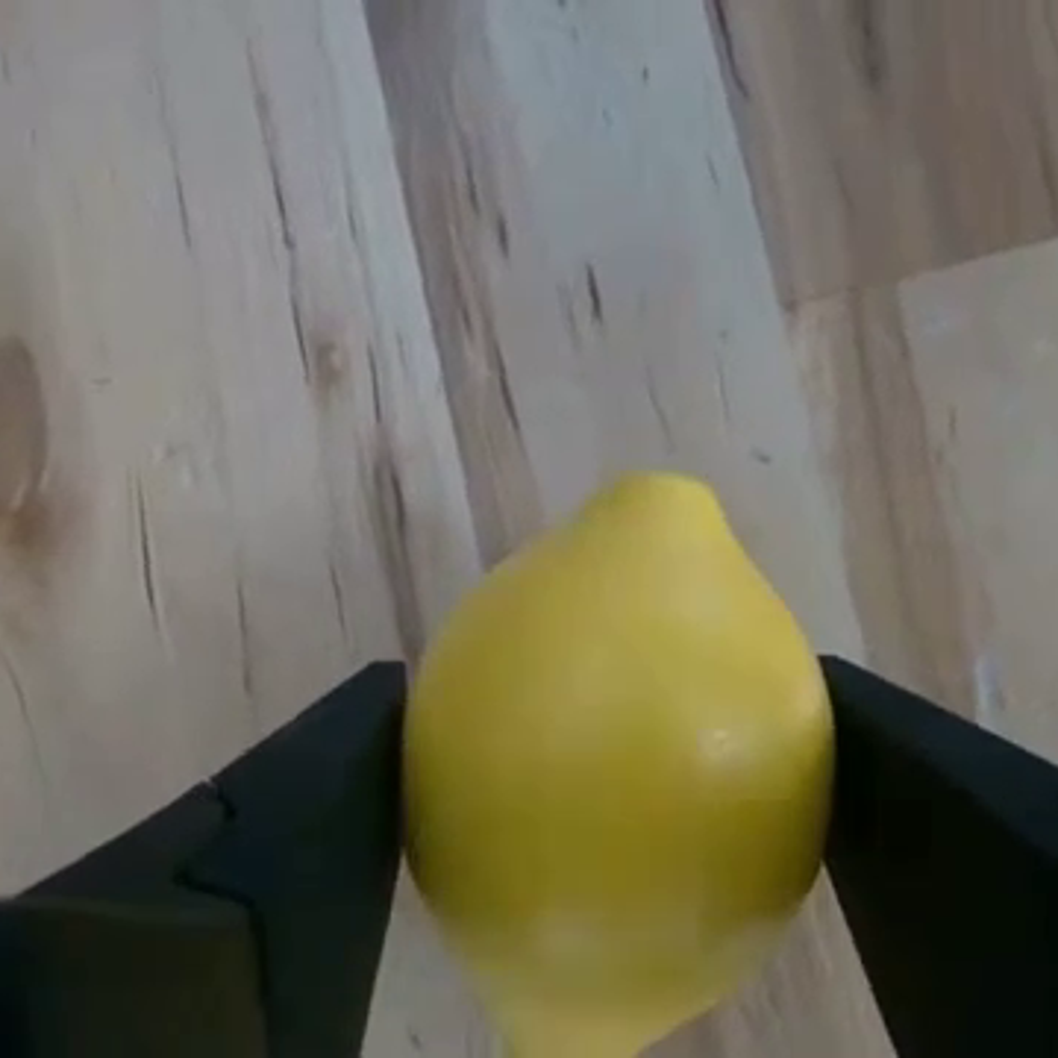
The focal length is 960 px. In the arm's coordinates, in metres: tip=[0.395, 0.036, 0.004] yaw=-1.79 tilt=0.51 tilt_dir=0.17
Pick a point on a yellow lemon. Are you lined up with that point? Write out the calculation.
Yellow lemon: at (618, 747)
Where the gripper would land: (619, 690)
Offset right in the picture: about 0.004 m
Offset up in the picture: about -0.003 m
Picture right, in the arm's axes = (cos(yaw), sin(yaw)) = (cos(-1.79), sin(-1.79)) = (-0.217, -0.976)
Picture up, in the arm's axes = (-sin(yaw), cos(yaw)) = (0.976, -0.217)
Move = offset right * picture right + offset up * picture up = 0.004 * (-0.217, -0.976) + (-0.003) * (0.976, -0.217) = (-0.004, -0.003) m
Goal = tip + move = (0.395, 0.036) + (-0.004, -0.003) = (0.391, 0.033) m
Length of the move = sqrt((-0.004)^2 + (-0.003)^2) = 0.005 m
Lined up (within 0.02 m)? 0.005 < 0.02, so yes
